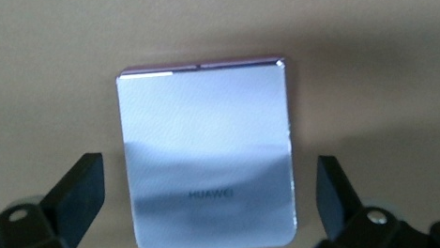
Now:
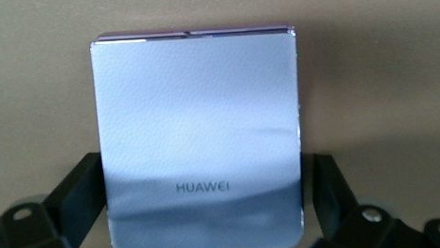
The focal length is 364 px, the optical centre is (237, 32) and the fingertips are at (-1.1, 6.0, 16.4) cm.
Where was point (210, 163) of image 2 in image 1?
[217, 174]
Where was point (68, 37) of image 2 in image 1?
[96, 69]
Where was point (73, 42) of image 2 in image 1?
[101, 74]
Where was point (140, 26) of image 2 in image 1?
[156, 59]
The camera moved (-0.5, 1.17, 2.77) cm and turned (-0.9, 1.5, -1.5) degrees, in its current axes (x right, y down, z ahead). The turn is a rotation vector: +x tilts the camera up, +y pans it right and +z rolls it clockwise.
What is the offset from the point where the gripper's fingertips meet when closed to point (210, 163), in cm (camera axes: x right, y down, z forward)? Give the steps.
In image 1: (217, 174)
Lens distortion: small
Corrected for the turn = (217, 174) rotated by (0.9, -1.5, 1.5) degrees = (204, 167)
Shift in x = 204 - 210 = -6 px, too small to triangulate
Depth by eye ≈ 13.0 cm
Right of the camera = (x - centre x) * depth / focal length = (210 - 237) * 13.0 / 364 = -1.0 cm
Down from the camera = (y - centre y) * depth / focal length = (163 - 32) * 13.0 / 364 = 4.7 cm
From the fingertips = (right, down, depth) - fingertips = (-1.0, 4.7, 13.0) - (-1.1, 6.0, 16.4) = (0.1, -1.3, -3.4) cm
Between the fingers? maybe
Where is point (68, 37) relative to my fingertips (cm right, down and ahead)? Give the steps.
In image 1: (96, 69)
Lens distortion: small
Corrected for the turn = (96, 69) rotated by (0.9, -1.5, 1.5) degrees = (84, 60)
Shift in y = 60 - 37 = 23 px
Pixels from centre = 60 - 32 = 28 px
Depth = (focal length * move down - pixels from centre * move ahead) / shift = (364 * 1.17 - 28 * 2.77) / 23 = (425.88 - 77.56) / 23 = 348.32 / 23 = 15.1 cm
Right of the camera = (x - centre x) * depth / focal length = (68 - 237) * 15.1 / 364 = -7.0 cm
Down from the camera = (y - centre y) * depth / focal length = (37 - 32) * 15.1 / 364 = 0.2 cm
From the fingertips = (right, down, depth) - fingertips = (-7.0, 0.2, 15.1) - (-1.1, 6.0, 16.4) = (-5.9, -5.8, -1.3) cm
Between the fingers? no
